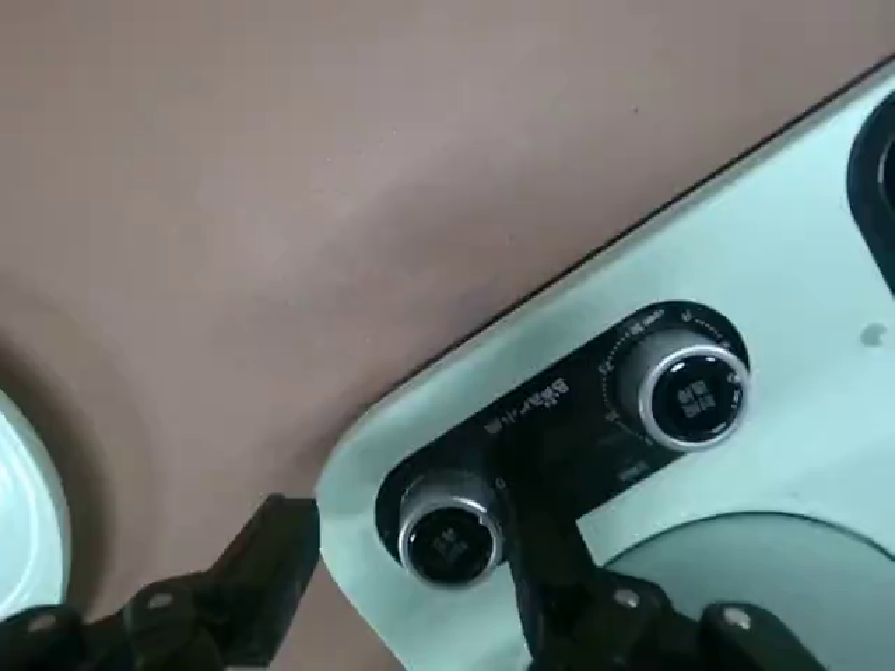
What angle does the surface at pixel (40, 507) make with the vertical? 58°
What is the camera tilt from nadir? 12°
